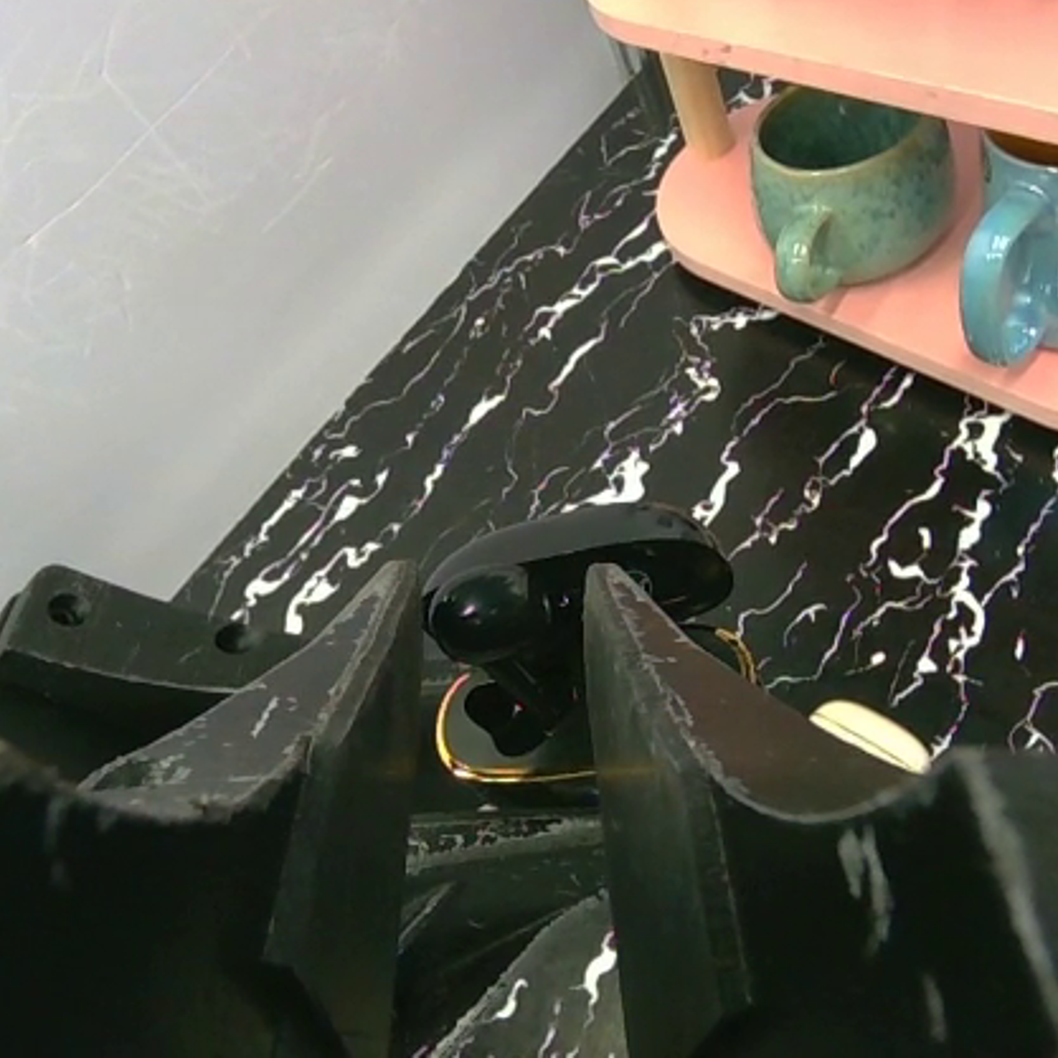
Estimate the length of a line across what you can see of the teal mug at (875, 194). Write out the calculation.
Real size ≈ 10.0 cm
Endpoints: (754, 194), (952, 194)
Size in the image = 952 − 754 = 198 px
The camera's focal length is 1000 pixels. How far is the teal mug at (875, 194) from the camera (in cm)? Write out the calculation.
Distance = focal length × real size / size in the image = 1000 × 10.0 / 198 = 50.5 cm
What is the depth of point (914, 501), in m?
0.495
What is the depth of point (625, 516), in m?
0.158
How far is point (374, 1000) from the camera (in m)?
0.101
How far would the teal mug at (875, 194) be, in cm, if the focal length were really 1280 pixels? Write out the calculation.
Distance = focal length × real size / size in the image = 1280 × 10.0 / 198 = 64.6 cm
